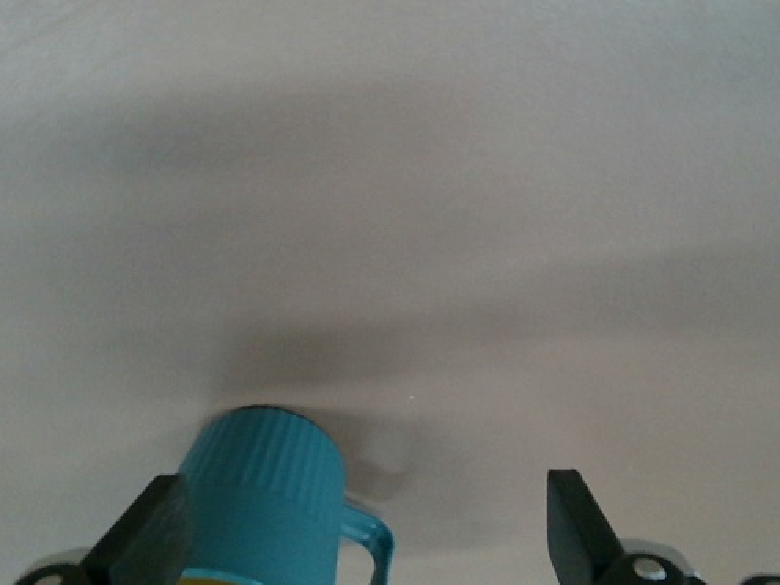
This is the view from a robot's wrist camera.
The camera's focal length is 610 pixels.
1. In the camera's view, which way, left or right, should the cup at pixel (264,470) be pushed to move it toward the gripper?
Right.
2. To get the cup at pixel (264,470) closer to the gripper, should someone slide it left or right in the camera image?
Right.
